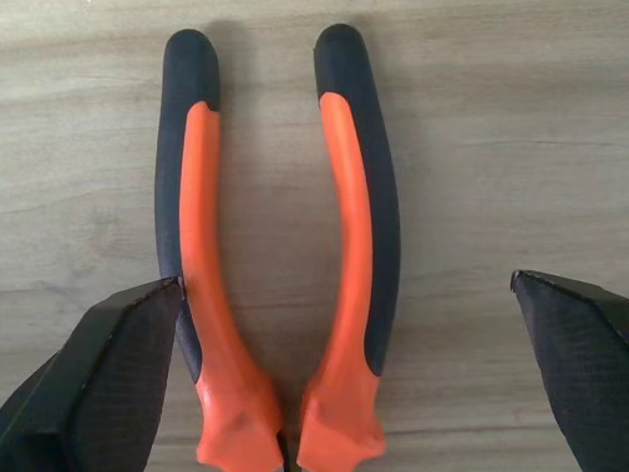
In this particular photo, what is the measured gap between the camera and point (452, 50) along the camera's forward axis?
129 mm

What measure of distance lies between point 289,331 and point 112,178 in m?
0.060

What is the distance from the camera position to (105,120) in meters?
0.124

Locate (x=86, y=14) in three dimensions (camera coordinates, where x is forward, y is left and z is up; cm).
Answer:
(12.4, 5.8, 5.6)

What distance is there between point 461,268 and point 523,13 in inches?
2.69

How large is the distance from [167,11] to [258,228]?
60 mm

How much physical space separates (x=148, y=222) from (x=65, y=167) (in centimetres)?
2.6

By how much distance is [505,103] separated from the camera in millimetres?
130

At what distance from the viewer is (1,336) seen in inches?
4.96

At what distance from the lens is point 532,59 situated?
12.9cm

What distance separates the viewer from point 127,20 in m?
0.124

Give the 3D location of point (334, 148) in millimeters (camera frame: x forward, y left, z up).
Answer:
(114, -5, 20)

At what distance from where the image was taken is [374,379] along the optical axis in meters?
0.116

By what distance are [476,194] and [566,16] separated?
51 millimetres

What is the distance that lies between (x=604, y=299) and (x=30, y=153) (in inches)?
5.18

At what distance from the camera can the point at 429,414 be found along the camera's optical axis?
13.6cm

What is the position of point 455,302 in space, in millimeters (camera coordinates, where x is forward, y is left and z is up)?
(132, -38, -18)

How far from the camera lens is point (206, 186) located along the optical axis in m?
0.113
